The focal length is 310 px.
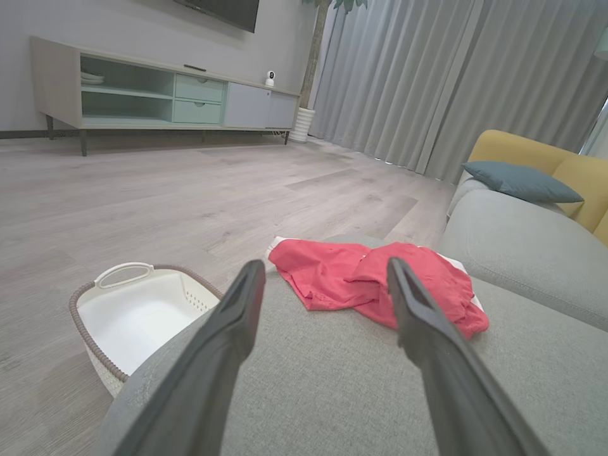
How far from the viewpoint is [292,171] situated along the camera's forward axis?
7.519 feet

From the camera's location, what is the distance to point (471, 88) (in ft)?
10.734

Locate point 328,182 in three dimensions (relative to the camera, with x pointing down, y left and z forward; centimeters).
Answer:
(-33.9, -18.5, 230.9)

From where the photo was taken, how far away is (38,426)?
1.600ft

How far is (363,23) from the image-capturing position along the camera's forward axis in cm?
363.7

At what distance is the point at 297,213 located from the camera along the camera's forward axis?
62.51 inches

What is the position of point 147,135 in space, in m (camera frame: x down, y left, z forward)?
(-0.669, 1.126, 2.318)

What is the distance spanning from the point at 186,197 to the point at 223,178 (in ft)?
1.334

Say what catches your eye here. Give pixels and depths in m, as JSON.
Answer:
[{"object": "low pale cabinet", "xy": [171, 95], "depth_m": 1.939}]

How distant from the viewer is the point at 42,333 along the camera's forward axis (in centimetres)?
65.3

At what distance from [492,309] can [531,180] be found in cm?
153.2

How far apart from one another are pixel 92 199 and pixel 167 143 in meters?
1.101

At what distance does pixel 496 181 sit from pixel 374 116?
2.524 meters

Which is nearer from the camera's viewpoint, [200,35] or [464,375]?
[464,375]

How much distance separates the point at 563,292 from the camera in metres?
0.600

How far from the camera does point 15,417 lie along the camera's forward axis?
494 millimetres

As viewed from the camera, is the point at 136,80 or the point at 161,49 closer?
the point at 136,80

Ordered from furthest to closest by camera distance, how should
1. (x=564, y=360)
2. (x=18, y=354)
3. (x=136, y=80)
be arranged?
(x=136, y=80) → (x=18, y=354) → (x=564, y=360)
